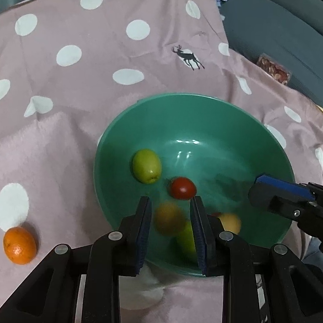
the cherry tomato @ (182, 188) width (real): 3 centimeters
camera range to the grey sofa @ (307, 35): 45 centimeters
proximity winner the pink spotted cloth @ (84, 55) vs the cherry tomato @ (182, 188): The cherry tomato
